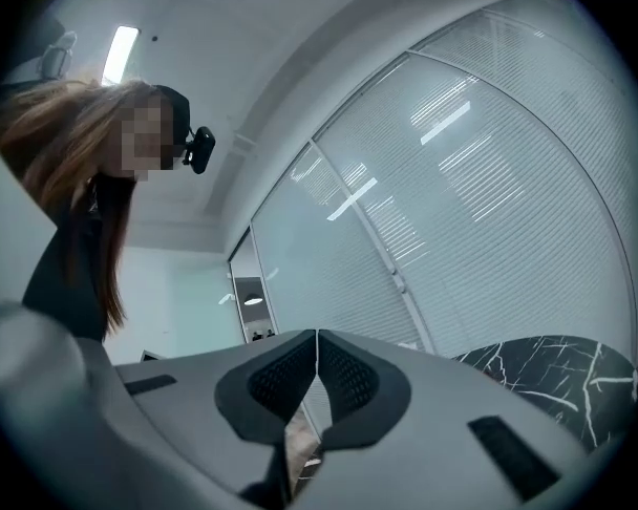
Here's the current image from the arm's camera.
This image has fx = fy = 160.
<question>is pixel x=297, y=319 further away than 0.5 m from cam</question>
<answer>yes</answer>
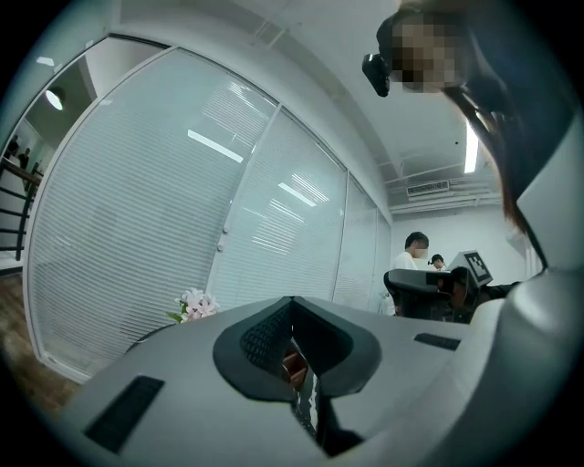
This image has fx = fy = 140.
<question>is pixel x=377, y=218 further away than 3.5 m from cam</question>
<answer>no</answer>
